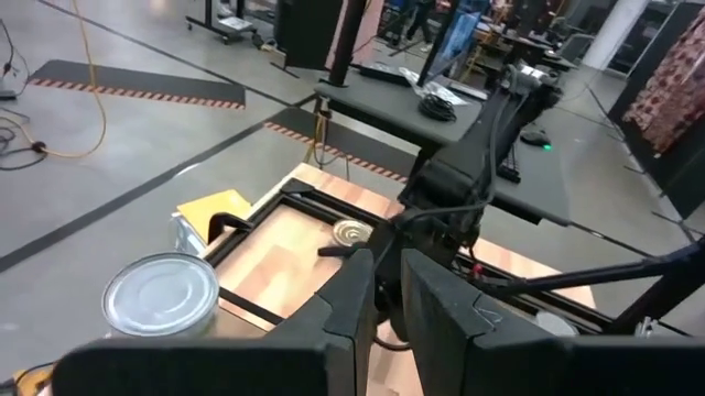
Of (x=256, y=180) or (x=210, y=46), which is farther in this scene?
(x=210, y=46)

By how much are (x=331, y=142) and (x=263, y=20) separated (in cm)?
280.4

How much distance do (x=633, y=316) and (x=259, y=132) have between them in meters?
2.503

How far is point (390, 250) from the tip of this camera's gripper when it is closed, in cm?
29.8

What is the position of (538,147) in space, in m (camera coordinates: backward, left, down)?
(-1.265, -0.651, -0.191)

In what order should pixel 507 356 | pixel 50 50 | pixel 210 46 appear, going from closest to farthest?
pixel 507 356 < pixel 50 50 < pixel 210 46

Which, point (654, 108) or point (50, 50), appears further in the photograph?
point (654, 108)

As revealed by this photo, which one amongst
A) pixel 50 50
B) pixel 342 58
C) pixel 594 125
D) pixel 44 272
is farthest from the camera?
pixel 594 125

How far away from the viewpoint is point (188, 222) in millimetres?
1486

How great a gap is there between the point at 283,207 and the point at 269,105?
253.7cm

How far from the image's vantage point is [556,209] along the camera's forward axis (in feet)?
3.098

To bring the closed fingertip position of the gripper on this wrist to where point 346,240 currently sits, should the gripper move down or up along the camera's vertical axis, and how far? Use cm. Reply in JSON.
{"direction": "down", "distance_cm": 5.7}

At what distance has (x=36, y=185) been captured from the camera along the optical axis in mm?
1772

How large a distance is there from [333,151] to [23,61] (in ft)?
7.977

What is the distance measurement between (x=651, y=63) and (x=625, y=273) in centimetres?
549.4

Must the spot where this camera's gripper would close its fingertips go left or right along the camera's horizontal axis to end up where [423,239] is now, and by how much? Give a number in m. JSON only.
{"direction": "right", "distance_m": 0.069}

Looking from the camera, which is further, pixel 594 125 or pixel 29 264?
pixel 594 125

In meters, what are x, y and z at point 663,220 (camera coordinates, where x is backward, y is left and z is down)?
(-3.096, -2.704, 0.169)

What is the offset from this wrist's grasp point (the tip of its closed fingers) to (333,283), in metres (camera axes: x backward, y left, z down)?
(0.030, 0.015, -0.001)

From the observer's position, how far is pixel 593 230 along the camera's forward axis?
2.701m

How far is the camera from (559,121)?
4660 mm

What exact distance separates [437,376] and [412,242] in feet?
1.112

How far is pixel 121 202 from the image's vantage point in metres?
1.816

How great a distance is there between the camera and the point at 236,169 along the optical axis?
2.264m

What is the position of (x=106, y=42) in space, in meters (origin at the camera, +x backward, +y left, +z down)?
(-3.287, 2.323, -1.483)

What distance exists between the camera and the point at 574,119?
4901 millimetres

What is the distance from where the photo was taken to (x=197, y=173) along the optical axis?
215.4 cm
